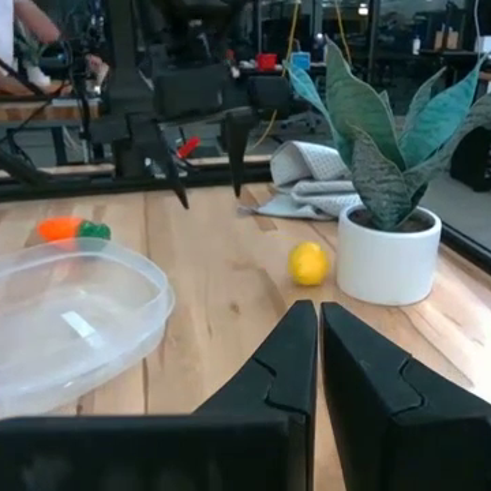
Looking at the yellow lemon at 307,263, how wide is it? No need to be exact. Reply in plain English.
4 cm or so.
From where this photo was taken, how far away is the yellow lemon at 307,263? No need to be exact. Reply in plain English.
The yellow lemon at 307,263 sits about 44 cm away.
